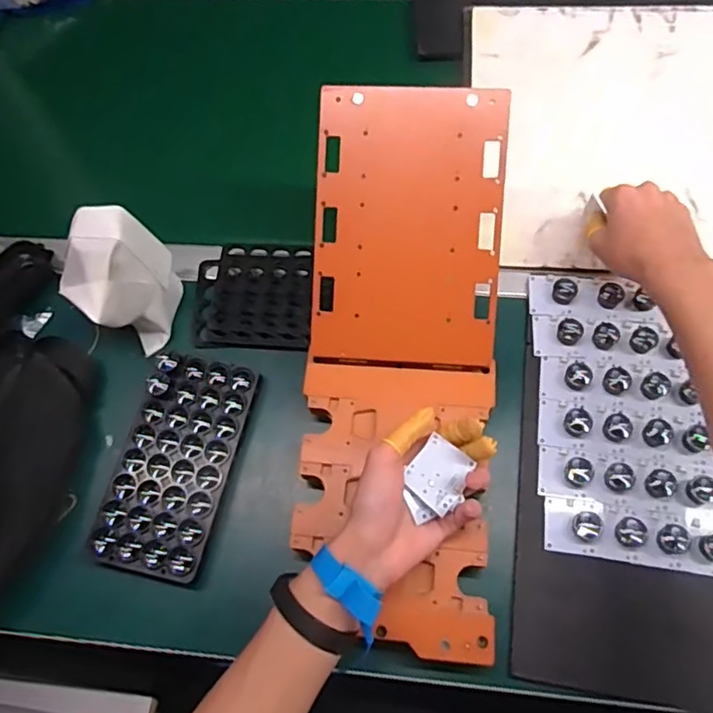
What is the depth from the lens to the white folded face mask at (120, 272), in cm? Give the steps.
Opposite edges: (68, 234), (180, 304)
Real size across the line of sight ≈ 12.5 cm
Size in pixels = √((180 - 68)² + (304 - 234)²) = 132 px
Focal length ≈ 580 px
Depth = focal length · real size / size in pixels = 580 · 12.5 / 132 = 54.9 cm
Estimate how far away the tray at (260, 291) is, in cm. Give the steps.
Opposite edges: (195, 297), (311, 297)
Real size across the line of sight ≈ 11.8 cm
Size in pixels = 311 - 195 = 116 px
Depth = focal length · real size / size in pixels = 580 · 11.8 / 116 = 59.0 cm
